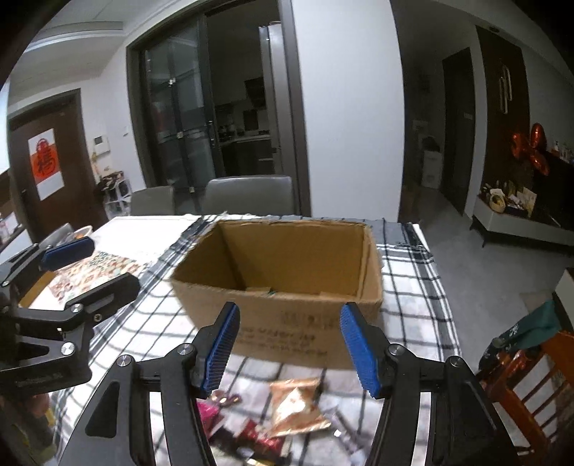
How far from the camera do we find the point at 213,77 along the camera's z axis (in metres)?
2.796

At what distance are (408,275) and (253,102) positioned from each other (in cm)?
368.0

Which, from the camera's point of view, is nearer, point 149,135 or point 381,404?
point 381,404

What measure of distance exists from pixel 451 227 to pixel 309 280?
7.378 ft

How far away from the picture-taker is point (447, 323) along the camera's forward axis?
0.287 m

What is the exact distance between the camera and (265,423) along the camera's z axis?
8.16 inches

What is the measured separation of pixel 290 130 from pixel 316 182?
1.297 feet

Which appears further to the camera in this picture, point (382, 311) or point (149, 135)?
point (149, 135)

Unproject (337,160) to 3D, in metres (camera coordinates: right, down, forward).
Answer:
(0.285, -0.523, 1.250)

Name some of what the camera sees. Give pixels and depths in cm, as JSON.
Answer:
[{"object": "table", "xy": [413, 286], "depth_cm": 37.7}]

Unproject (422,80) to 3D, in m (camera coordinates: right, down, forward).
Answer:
(2.006, -2.537, 2.176)

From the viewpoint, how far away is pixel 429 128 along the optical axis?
8.268 ft

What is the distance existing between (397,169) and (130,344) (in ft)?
4.719

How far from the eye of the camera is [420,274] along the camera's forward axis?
1.319ft

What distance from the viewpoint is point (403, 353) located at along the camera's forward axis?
7.1cm

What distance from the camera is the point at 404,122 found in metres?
0.995

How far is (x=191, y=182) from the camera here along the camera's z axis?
5.715 feet

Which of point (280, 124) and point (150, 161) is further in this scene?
point (150, 161)
